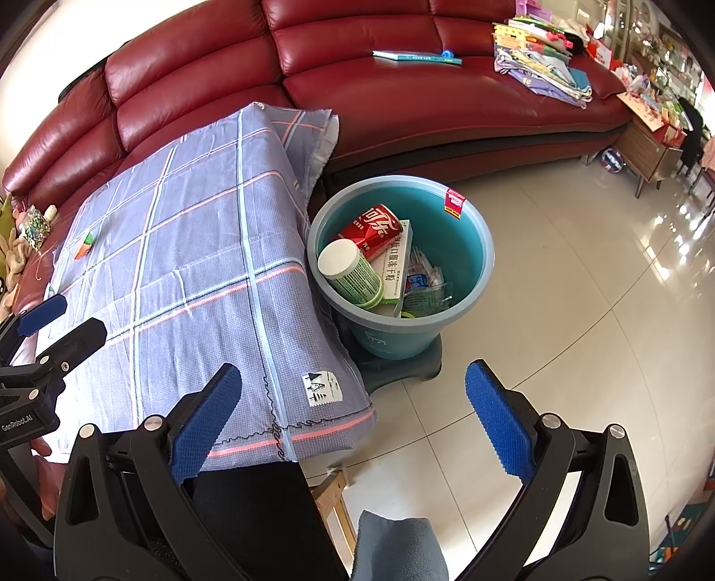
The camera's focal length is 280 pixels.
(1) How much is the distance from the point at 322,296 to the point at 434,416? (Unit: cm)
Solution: 48.5
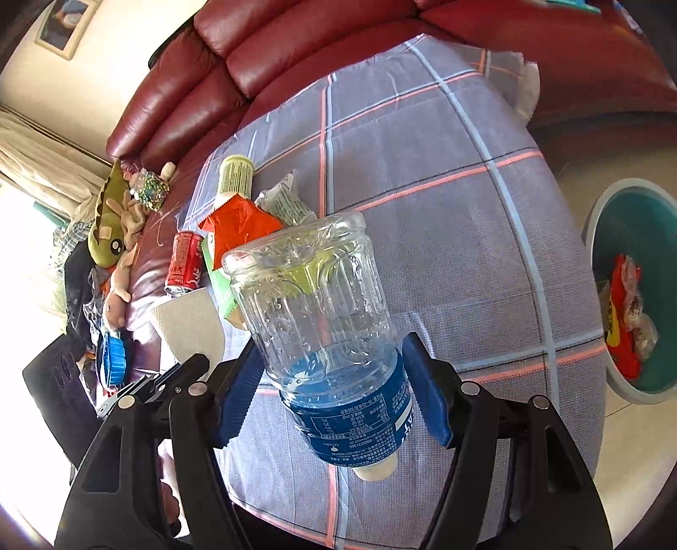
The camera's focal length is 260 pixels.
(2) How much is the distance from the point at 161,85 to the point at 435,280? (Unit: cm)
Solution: 124.0
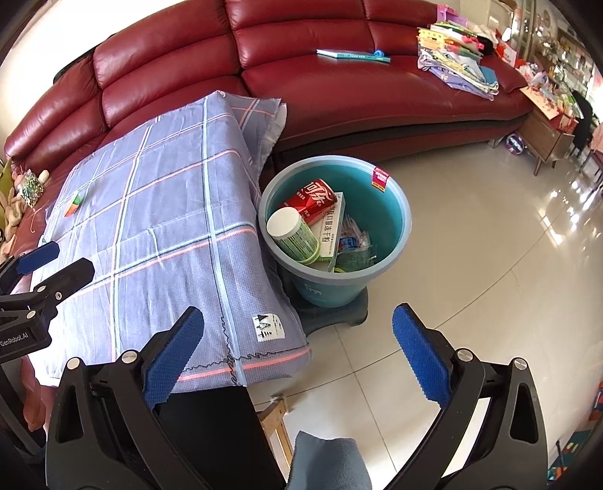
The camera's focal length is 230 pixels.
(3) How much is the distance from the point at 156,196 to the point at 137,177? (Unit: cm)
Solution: 10.4
